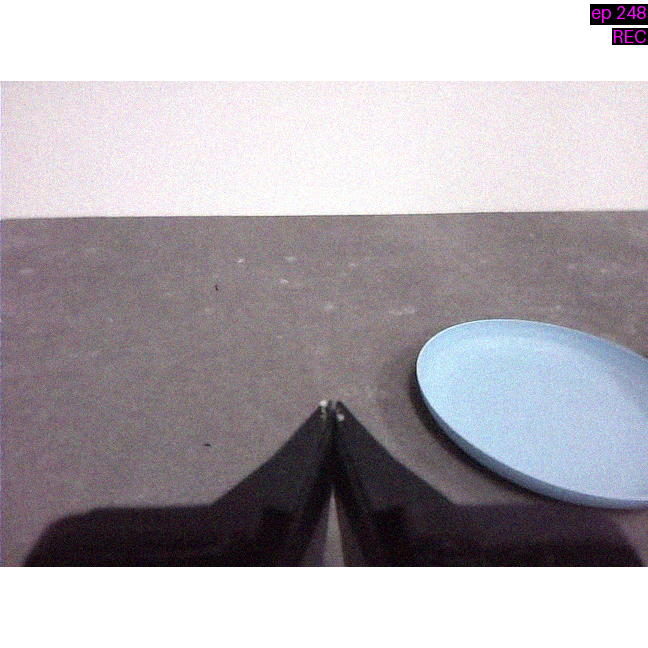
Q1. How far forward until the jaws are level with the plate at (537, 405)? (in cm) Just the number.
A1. 19.1

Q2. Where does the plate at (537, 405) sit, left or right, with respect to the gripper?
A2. right

